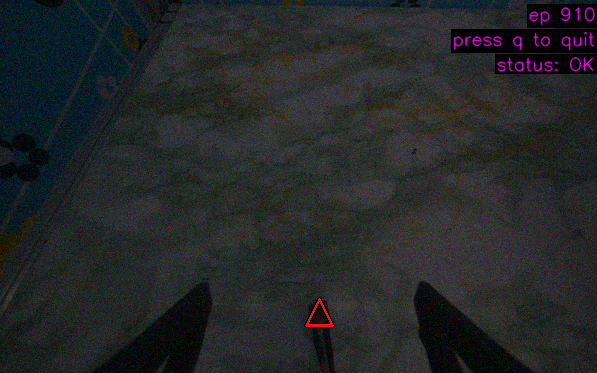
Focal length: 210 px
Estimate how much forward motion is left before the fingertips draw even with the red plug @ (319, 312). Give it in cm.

Approx. 3.2 cm.

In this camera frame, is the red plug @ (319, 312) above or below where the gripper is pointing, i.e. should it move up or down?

Down.

